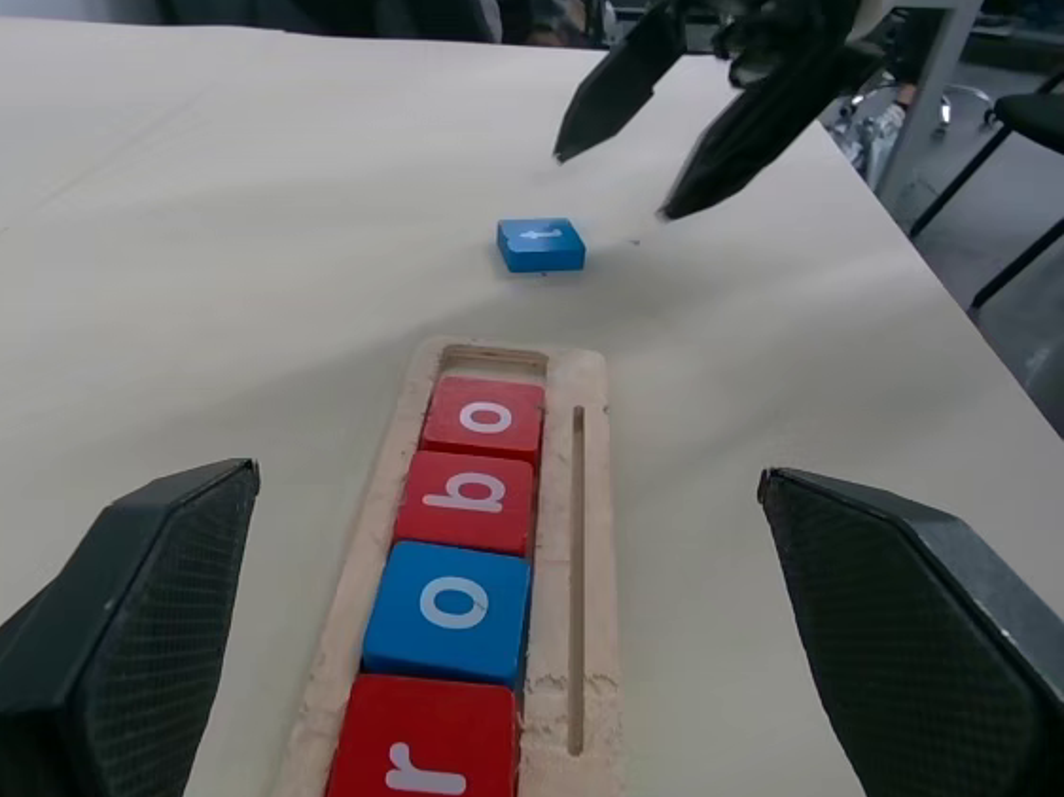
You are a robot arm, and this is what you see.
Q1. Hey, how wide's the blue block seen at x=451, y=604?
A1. ~2.9 cm

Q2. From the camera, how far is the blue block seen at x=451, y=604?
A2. ~14.3 cm

